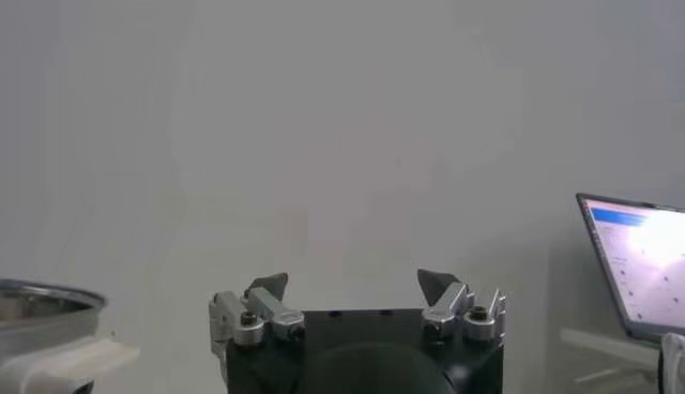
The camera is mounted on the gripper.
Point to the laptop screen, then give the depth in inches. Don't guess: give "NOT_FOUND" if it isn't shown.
(638,262), 23.4 in
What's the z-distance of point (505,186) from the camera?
roughly 27.1 in
